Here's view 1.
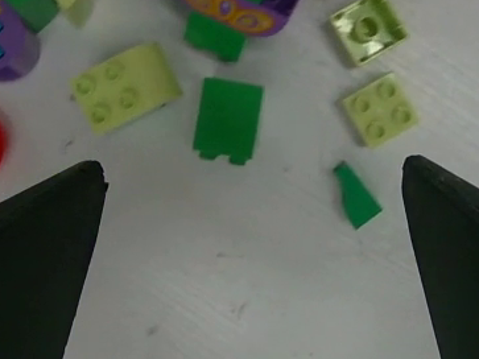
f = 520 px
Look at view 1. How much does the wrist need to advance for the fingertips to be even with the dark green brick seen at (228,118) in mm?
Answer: Around 87 millimeters
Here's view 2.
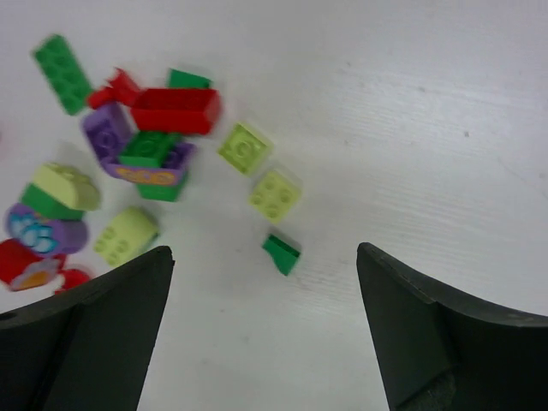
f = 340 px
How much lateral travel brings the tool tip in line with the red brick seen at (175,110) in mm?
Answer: Left by 68 millimeters
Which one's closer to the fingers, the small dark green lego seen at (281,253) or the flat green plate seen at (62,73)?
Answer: The small dark green lego
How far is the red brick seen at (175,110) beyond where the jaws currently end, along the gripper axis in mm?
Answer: Around 135 millimeters
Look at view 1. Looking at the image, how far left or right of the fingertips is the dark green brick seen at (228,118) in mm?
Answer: Left by 16 millimeters
